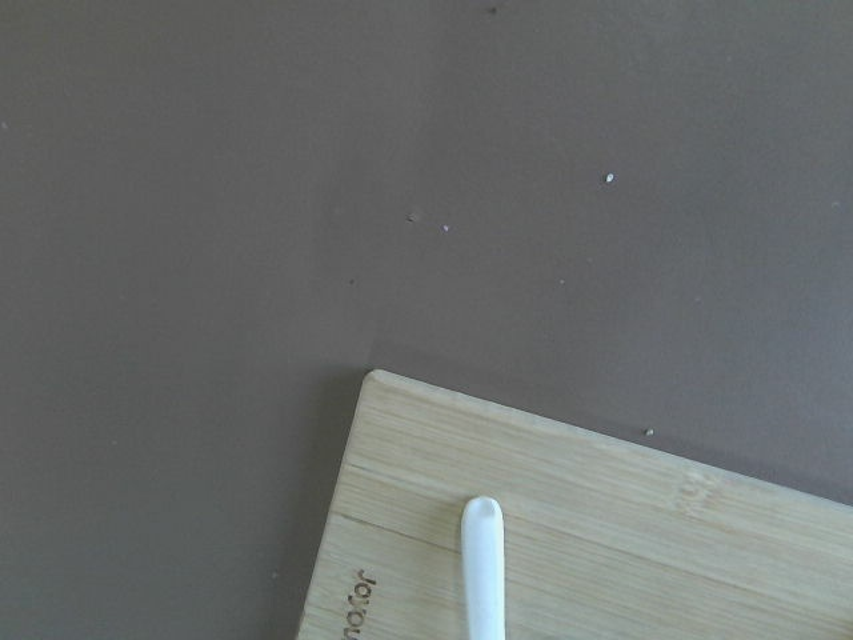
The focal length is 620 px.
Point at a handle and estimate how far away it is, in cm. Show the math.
Location: (481, 519)
Edges: (463, 568), (503, 567)
Size in pixels = √((503 - 463)² + (568 - 567)²) = 40 px
Real size ≈ 1.6 cm
Distance from the camera = focal length · real size / size in pixels = 620 · 1.6 / 40 = 24.8 cm
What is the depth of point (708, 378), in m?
0.261
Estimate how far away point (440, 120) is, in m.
0.269
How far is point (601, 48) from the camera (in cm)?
25.8
